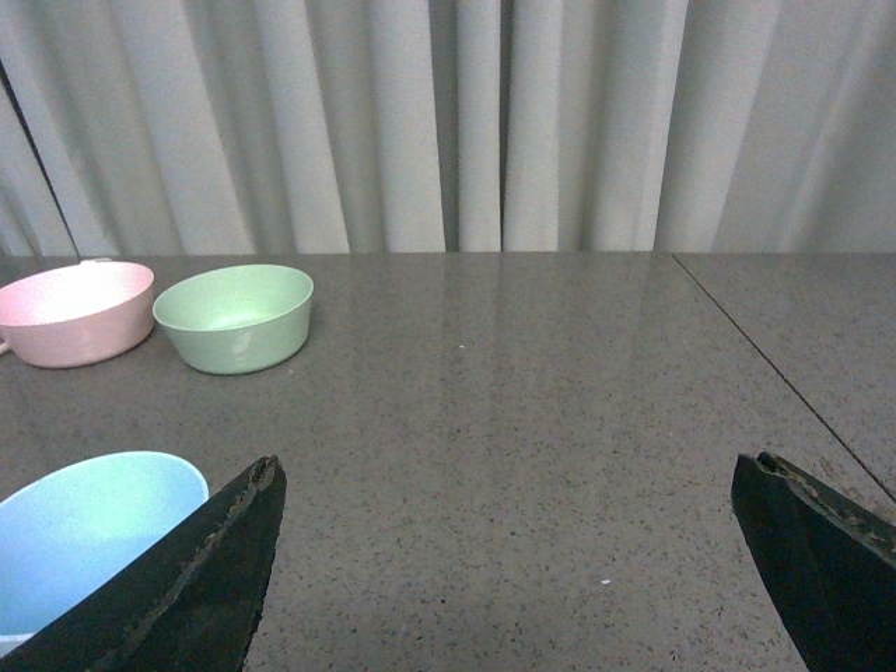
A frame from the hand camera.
In this image, the depth of the blue cup @ <73, 528> is roughly 21 centimetres.
In the camera picture, the vertical way to aim at the blue cup @ <73, 528> is down.
The left/right gap between the gripper fingers and the blue cup @ <73, 528> measures 15 centimetres to the left.
